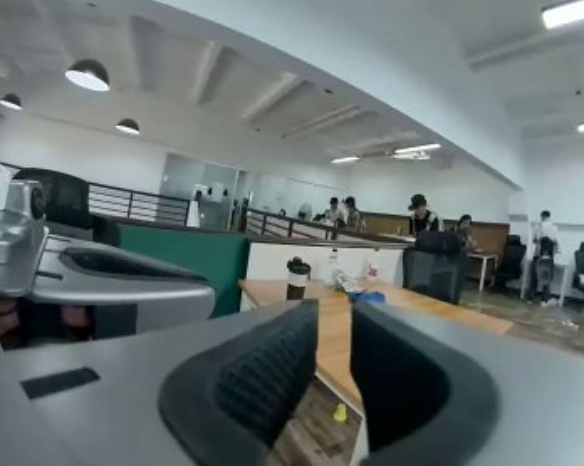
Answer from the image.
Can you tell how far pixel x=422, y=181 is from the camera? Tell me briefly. 5.50 metres, roughly.
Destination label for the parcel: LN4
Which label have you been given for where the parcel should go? The parcel should go to LN4.
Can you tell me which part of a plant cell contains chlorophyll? The chloroplasts
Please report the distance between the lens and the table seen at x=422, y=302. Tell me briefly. Around 1.32 metres.
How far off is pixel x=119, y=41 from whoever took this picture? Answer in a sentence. It's roughly 3.04 metres from the lens.
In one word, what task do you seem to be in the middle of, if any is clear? Unclear
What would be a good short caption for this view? Gripper's view of an open-plan office
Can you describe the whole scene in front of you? I'm looking across a large, open office with a white ceiling, dome-shaped pendant lamps and bright strip lights. A wooden table holding a dark-topped cup, some bottles and something blue stands beyond my gripper's two dark, textured fingers. Several people and black office chairs are further back, and part of another grey machine shows on the left.
